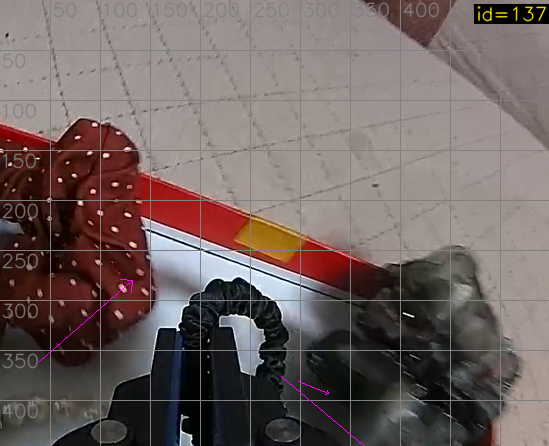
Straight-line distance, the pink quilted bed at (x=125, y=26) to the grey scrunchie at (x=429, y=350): 24 cm.
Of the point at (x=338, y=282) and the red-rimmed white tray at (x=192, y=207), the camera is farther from the point at (x=338, y=282).
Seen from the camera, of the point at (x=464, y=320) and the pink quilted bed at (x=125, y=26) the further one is the pink quilted bed at (x=125, y=26).
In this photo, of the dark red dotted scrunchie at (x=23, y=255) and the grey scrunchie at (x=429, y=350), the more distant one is the grey scrunchie.
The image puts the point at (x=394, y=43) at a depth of 42 cm.
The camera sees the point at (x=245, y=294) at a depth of 13 cm.
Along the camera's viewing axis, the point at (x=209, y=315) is 12 cm out.
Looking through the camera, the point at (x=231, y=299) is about 13 cm away.
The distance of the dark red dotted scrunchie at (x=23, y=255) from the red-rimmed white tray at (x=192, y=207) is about 7 cm.
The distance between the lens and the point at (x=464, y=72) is 49 cm.
